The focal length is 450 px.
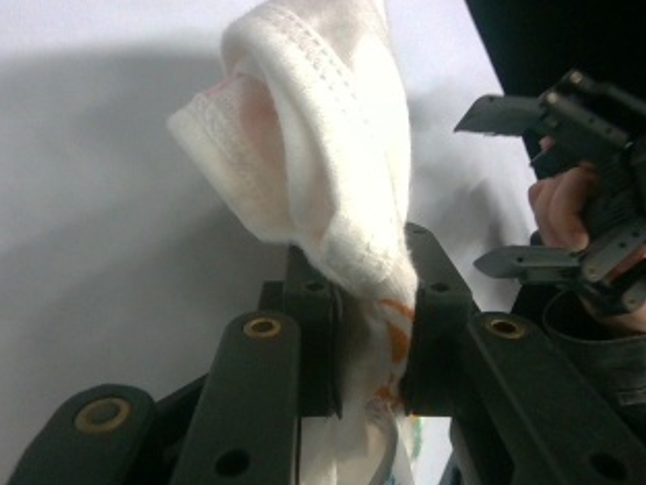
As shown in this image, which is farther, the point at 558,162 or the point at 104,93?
the point at 558,162

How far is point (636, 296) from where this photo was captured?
21.4 centimetres

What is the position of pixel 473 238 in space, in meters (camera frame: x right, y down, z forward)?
(0.104, -0.003, 0.311)

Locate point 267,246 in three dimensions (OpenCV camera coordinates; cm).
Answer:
(-2.2, 0.2, 17.6)

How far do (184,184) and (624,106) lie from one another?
229 mm

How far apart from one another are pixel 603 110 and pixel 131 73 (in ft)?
0.77

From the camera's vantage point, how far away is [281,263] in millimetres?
179

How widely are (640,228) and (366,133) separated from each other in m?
0.20

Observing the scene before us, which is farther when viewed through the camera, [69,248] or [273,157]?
[69,248]

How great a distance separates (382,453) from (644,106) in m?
0.24

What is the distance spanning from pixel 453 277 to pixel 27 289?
106 millimetres

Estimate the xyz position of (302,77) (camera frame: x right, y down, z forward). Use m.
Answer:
(-0.004, -0.028, 0.076)

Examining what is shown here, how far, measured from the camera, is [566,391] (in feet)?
0.19

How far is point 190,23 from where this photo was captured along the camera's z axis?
0.565 ft

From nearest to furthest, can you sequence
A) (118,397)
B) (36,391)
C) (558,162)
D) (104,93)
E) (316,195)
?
(118,397), (316,195), (36,391), (104,93), (558,162)

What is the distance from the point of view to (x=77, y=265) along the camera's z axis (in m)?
0.12

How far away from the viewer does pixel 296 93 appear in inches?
3.01

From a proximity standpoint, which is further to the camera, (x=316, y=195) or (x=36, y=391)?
(x=36, y=391)

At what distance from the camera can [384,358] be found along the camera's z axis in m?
0.09

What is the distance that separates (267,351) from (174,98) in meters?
0.12

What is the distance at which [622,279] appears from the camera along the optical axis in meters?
0.22

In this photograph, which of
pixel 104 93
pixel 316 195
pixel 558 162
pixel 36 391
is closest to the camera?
pixel 316 195

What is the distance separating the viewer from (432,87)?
0.32 m
